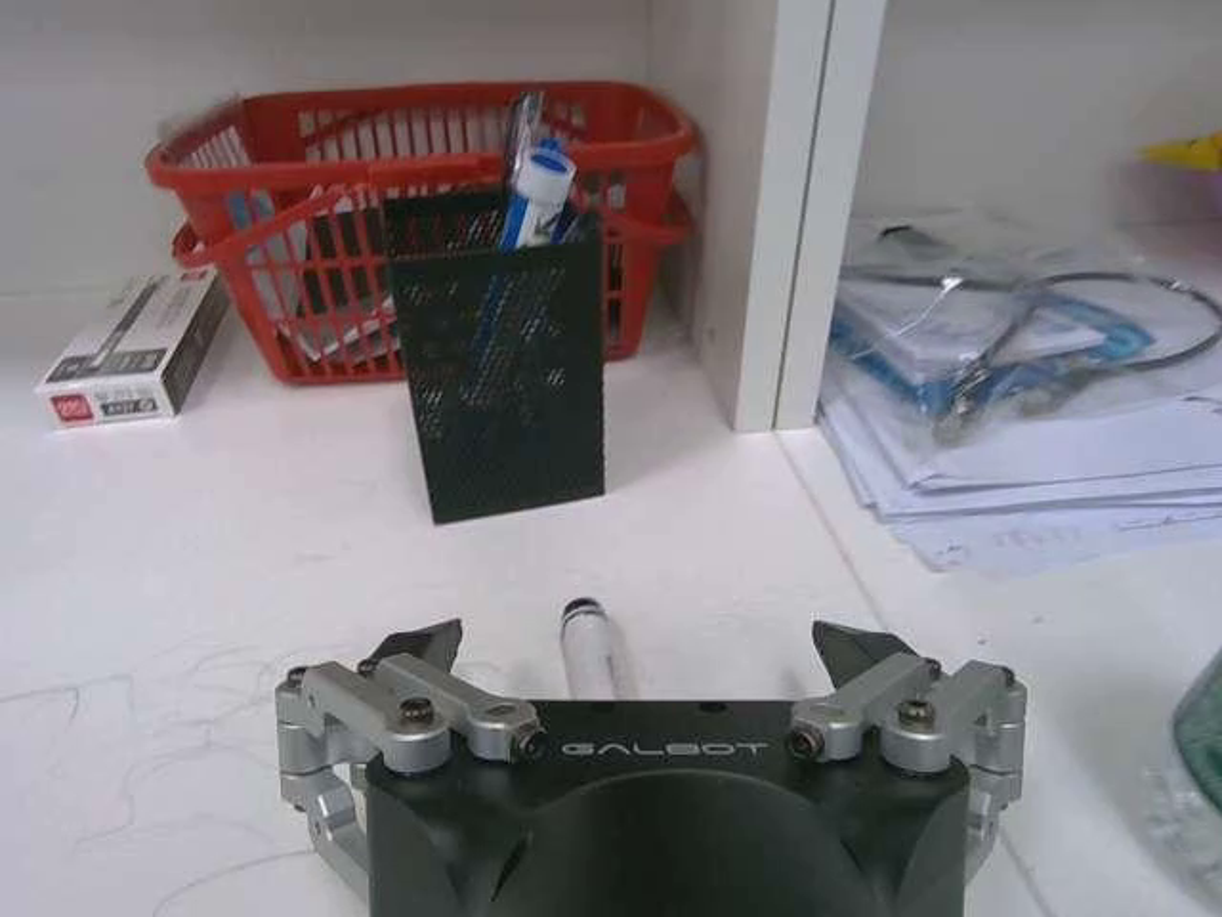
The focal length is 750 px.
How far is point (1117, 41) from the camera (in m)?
0.497
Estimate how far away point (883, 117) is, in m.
0.510
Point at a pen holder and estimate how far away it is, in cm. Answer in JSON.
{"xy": [499, 325], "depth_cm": 26.0}
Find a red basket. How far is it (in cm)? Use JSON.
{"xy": [281, 180], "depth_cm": 30.8}
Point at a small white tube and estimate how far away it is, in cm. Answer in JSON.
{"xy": [587, 648], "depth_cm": 23.1}
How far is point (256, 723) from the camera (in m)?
0.229
